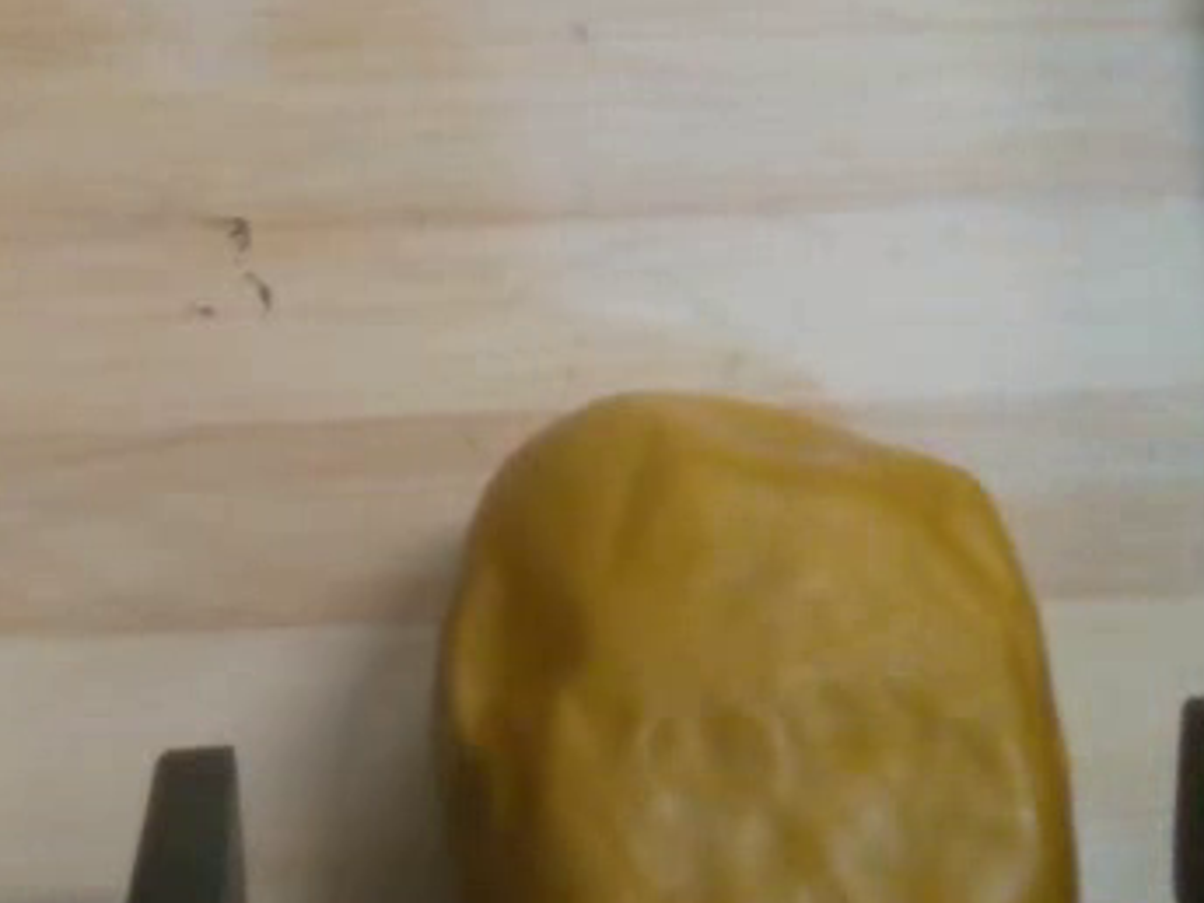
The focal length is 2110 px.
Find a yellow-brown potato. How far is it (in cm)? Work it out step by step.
Position in the image: (754, 743)
Opposite edges: (449, 788), (1056, 729)
Span in the image = sqrt((1056 - 449)^2 + (788 - 729)^2) = 610 px
Actual span ≈ 5.2 cm
Distance from the camera = focal length * actual span / span in the image = 2110 * 5.2 / 610 = 18.0 cm
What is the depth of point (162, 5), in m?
0.254
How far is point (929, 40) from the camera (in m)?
0.253
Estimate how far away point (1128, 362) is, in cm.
23.9
